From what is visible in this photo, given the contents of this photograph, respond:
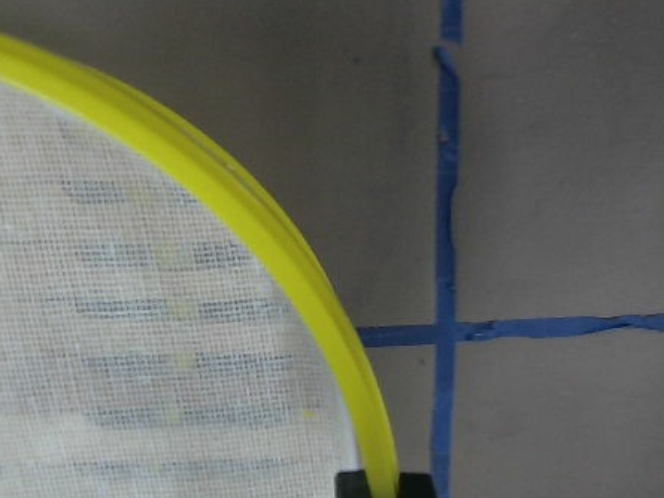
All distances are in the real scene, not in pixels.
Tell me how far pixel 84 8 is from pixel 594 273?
10.32 inches

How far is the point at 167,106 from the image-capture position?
0.997ft

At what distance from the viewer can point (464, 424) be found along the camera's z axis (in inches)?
13.44

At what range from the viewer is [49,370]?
0.535ft

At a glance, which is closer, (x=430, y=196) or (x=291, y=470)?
(x=291, y=470)

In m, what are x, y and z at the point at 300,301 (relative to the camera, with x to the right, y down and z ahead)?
(-0.006, 0.010, 0.131)

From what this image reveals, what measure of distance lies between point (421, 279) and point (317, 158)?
0.247ft

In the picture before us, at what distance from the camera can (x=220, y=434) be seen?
6.62 inches

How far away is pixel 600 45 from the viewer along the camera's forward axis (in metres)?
0.323

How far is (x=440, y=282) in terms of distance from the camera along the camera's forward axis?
33.0cm

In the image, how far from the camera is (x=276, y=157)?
1.025 ft

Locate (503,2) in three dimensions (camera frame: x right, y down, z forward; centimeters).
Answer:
(7.7, -11.1, 31.5)

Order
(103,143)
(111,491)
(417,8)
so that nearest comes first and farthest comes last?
(103,143)
(111,491)
(417,8)

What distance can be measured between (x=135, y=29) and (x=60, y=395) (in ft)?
0.611

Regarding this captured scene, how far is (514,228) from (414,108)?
0.075 metres

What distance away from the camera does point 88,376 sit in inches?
6.46

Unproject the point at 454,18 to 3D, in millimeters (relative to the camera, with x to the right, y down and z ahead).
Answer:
(55, -103, 313)

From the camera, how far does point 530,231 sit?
33.2 centimetres

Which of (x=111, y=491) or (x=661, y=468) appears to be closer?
(x=111, y=491)

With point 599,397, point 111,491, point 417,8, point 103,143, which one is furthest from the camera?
point 599,397

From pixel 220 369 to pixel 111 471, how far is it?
0.125ft

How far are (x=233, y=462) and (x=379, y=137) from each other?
18.5 cm
